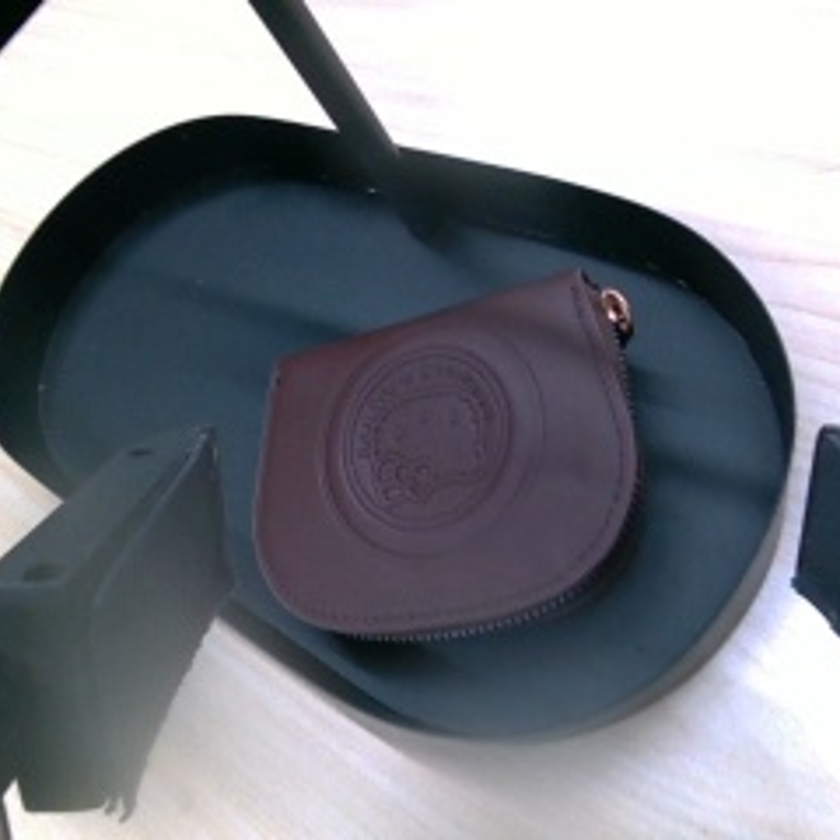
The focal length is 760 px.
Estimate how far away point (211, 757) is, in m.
0.215
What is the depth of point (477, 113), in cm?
29.1
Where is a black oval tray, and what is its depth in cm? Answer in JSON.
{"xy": [225, 253], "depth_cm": 30.5}
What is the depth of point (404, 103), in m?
0.309
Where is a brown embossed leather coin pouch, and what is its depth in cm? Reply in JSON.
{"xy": [453, 460], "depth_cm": 19.0}
